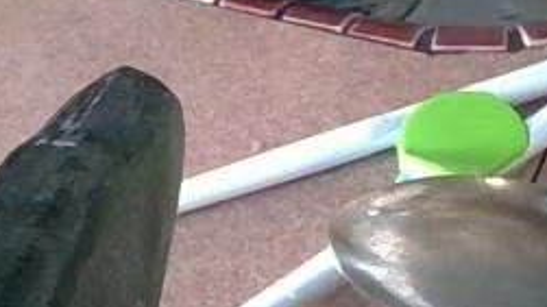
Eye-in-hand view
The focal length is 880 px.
Not the pixel distance, the real one: how far is the metal spoon from the green cap in cm? Tell me briefly. 3 cm or so.
